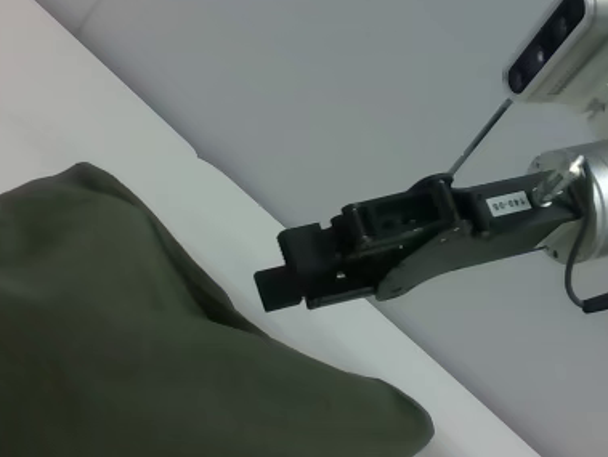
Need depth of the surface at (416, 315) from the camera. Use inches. ~33.8 in
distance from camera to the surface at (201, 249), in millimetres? ~670 mm
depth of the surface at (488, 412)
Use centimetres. ~82.3 cm
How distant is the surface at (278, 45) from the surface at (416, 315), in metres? ~0.278 m
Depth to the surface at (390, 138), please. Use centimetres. ~86.5 cm
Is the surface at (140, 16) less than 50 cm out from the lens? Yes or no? no
